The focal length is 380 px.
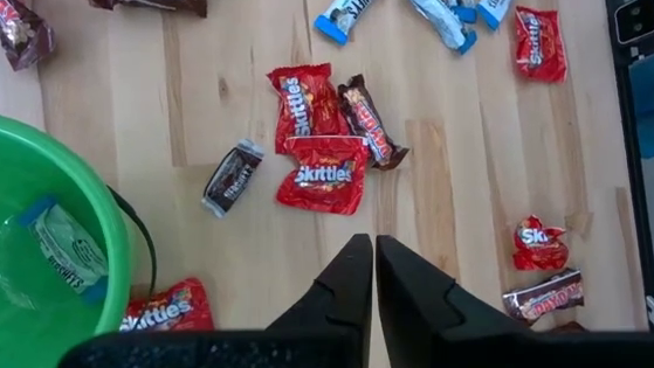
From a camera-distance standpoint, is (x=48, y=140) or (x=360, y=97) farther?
(x=360, y=97)

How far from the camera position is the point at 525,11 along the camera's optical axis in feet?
1.314

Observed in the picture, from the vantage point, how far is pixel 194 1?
33.1cm

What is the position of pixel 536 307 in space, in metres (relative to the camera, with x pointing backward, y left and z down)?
(-0.372, -0.211, 0.125)

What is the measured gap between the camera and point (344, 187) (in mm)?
349

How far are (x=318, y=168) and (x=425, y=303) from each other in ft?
0.898

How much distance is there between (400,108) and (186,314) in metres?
0.272

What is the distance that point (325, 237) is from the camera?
353 mm

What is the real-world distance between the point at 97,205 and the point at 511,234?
370 millimetres

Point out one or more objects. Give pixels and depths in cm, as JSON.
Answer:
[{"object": "green bucket", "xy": [9, 205], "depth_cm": 29.4}, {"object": "blue-and-white bar", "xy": [68, 249], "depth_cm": 29.2}]

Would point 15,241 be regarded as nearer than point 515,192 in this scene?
Yes

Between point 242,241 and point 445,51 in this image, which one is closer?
point 242,241

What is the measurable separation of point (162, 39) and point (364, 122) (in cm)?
19.3

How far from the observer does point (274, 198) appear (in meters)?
0.346

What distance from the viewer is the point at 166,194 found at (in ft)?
1.079

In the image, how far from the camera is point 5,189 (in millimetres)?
282

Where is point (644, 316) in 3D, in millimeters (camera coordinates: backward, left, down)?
(-418, -364, 152)

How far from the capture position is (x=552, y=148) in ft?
1.340
